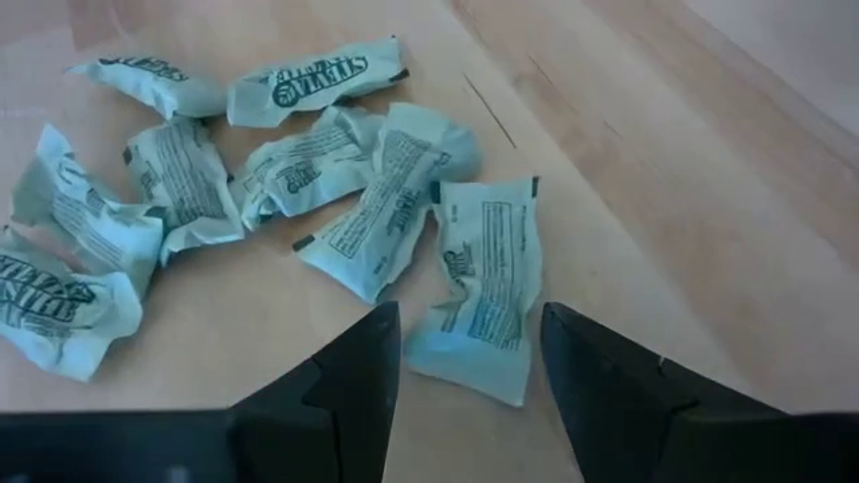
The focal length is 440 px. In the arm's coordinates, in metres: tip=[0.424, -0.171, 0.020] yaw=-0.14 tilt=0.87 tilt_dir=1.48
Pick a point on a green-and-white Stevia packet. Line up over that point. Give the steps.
Green-and-white Stevia packet: at (299, 86)
Going straight down, the gripper lands at: (473, 323)
Error right in the picture: about -0.052 m
Error up in the picture: about 0.077 m
Picture right, in the arm's axes = (cos(yaw), sin(yaw)) = (cos(-0.14), sin(-0.14)) = (0.990, -0.140)
Picture up, in the arm's axes = (-sin(yaw), cos(yaw)) = (0.140, 0.990)
Move = error right * picture right + error up * picture up = -0.052 * (0.990, -0.140) + 0.077 * (0.140, 0.990) = (-0.041, 0.084) m
New position = tip + move = (0.424, -0.171) + (-0.041, 0.084) = (0.383, -0.087) m
Length of the move = sqrt((-0.041)^2 + 0.084^2) = 0.093 m
Already lined up (within 0.02 m)? 0.093 >= 0.02, so no
